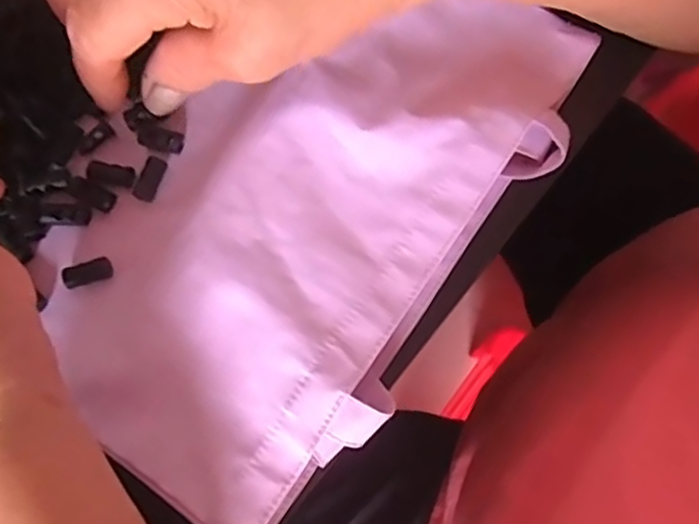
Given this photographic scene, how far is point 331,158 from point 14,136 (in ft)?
0.43

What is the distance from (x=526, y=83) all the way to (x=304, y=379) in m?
0.16

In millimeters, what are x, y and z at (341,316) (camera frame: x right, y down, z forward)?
(-3, 21, 254)

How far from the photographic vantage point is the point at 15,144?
11.01 inches

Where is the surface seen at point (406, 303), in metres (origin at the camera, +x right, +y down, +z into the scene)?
(0.022, 0.016, 0.259)

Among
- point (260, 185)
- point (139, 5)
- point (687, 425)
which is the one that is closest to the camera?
point (139, 5)

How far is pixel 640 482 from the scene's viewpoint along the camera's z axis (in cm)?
23.7

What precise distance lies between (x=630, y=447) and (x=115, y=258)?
8.52 inches

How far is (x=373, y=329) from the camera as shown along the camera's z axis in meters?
0.25

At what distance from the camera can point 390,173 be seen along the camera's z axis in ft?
0.89

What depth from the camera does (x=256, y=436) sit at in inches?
9.76

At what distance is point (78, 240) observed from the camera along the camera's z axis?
283 mm

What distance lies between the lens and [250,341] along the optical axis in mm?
252

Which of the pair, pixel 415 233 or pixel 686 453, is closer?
pixel 686 453

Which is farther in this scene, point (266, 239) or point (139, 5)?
point (266, 239)

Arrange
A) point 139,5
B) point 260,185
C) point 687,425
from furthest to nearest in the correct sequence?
point 260,185
point 687,425
point 139,5

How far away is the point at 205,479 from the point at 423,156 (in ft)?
0.49

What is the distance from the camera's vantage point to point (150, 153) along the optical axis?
0.29 meters

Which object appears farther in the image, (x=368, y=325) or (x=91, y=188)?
(x=91, y=188)

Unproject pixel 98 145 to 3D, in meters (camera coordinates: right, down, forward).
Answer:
(-0.109, -0.050, 0.292)

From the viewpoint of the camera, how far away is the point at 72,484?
205mm

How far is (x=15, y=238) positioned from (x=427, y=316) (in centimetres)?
17.3

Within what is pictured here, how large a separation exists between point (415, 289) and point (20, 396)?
14.0cm
